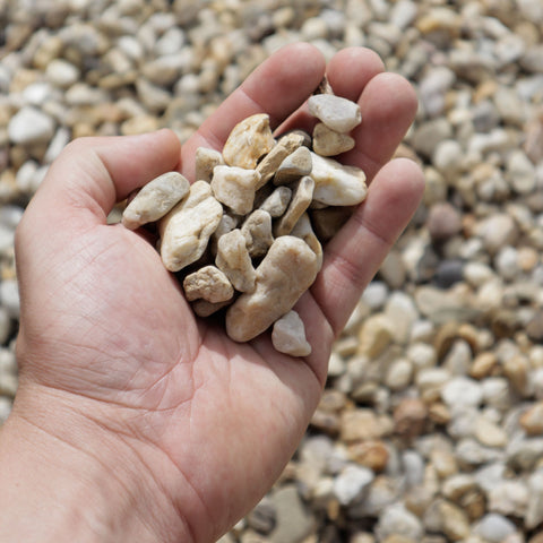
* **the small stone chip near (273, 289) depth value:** 32.8 centimetres
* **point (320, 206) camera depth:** 34.6 centimetres
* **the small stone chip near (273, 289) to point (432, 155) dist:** 16.8 centimetres
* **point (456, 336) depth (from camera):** 43.0 centimetres
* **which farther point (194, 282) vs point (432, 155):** point (432, 155)
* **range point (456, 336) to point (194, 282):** 15.0 centimetres
